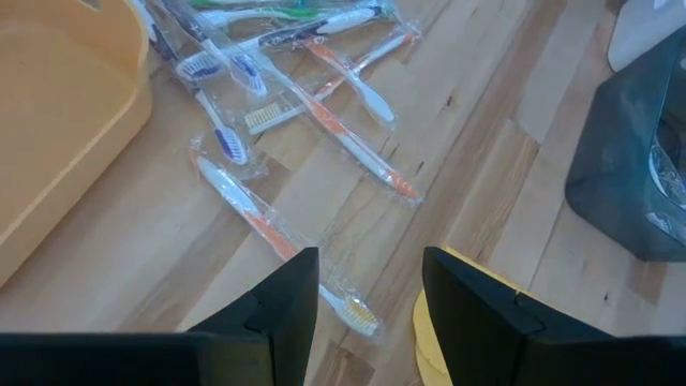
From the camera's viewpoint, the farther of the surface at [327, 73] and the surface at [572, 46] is the surface at [572, 46].
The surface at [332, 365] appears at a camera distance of 24.2 cm.
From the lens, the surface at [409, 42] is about 33.0 cm away.
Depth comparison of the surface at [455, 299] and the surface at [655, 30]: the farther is the surface at [655, 30].
